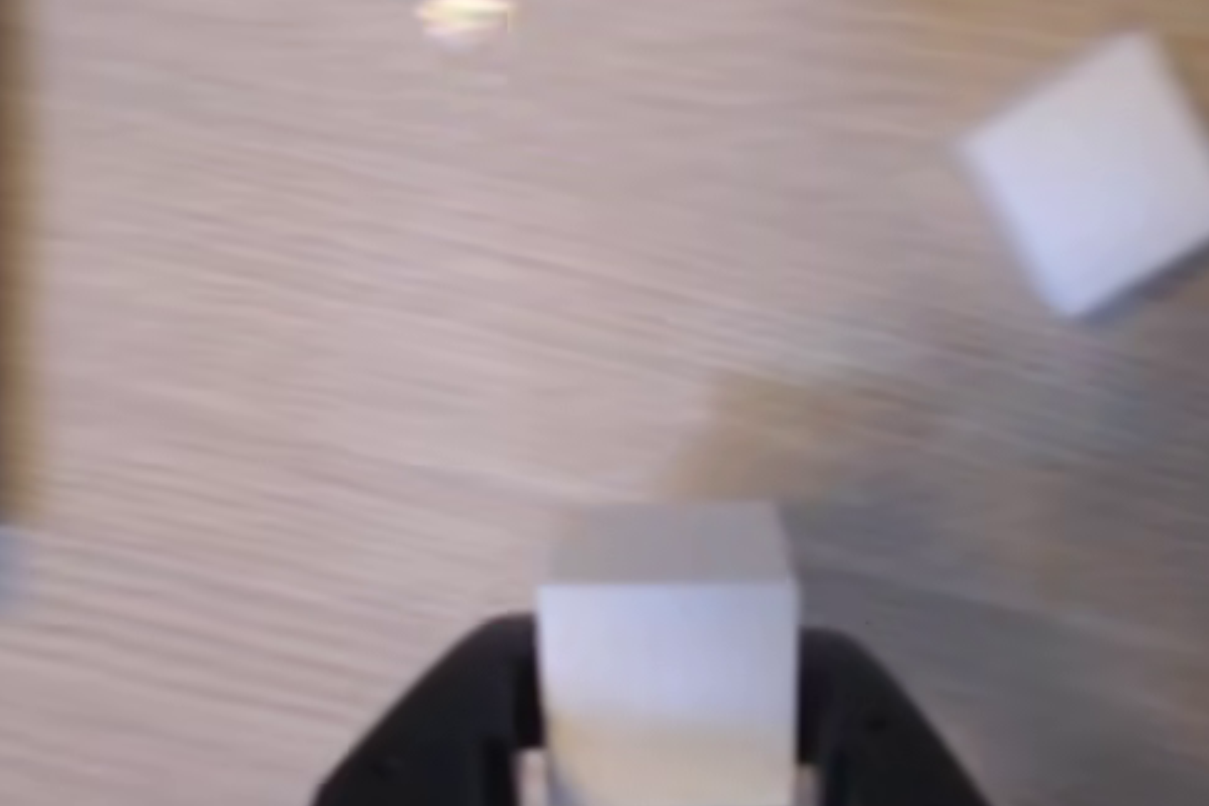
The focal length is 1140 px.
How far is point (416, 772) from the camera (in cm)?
10.2
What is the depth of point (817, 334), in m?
0.184
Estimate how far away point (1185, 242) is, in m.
0.173
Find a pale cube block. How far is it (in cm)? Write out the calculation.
Position in the image: (667, 653)
Edges: (538, 657), (797, 657)
Size in the image = 797 - 538 = 259 px
True size ~ 2.7 cm
Distance from the camera = focal length * true size / size in the image = 1140 * 2.7 / 259 = 11.9 cm
